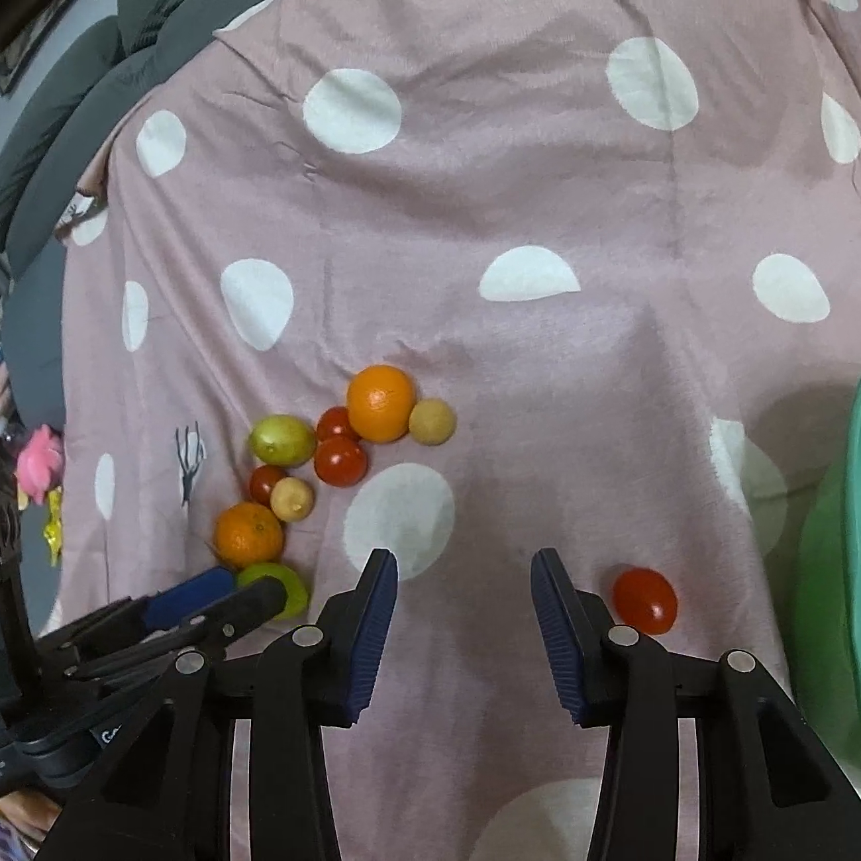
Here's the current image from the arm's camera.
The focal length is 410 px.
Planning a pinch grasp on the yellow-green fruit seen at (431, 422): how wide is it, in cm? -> 2.6 cm
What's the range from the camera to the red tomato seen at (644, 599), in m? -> 0.137 m
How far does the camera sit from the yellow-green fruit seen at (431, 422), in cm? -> 22.2 cm
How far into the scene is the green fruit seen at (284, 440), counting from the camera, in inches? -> 9.4 in
